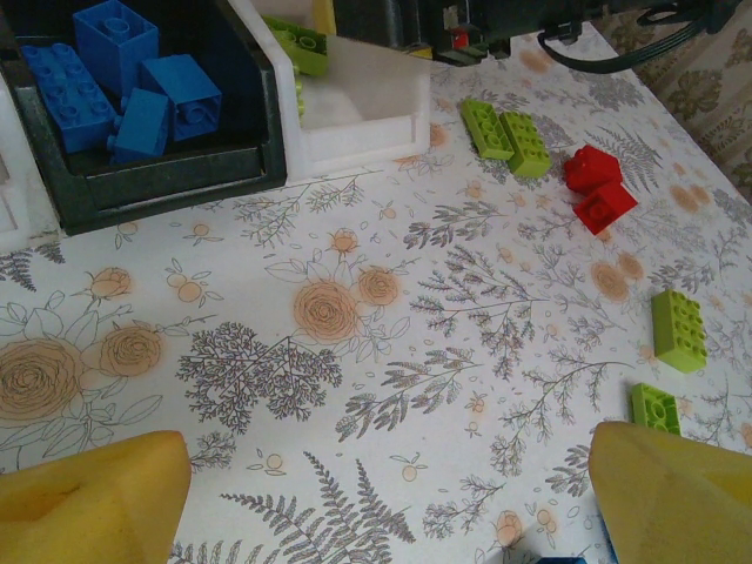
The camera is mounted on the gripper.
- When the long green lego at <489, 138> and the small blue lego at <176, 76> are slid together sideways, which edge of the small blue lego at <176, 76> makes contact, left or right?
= right
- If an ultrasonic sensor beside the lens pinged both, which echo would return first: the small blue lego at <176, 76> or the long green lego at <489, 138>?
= the small blue lego
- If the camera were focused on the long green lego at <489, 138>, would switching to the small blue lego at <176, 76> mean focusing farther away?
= no
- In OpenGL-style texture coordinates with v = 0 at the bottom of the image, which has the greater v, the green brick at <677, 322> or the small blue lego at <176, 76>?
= the small blue lego
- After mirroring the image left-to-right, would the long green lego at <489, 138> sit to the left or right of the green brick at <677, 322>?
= right
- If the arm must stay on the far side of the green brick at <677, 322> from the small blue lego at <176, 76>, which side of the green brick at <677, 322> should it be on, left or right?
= right
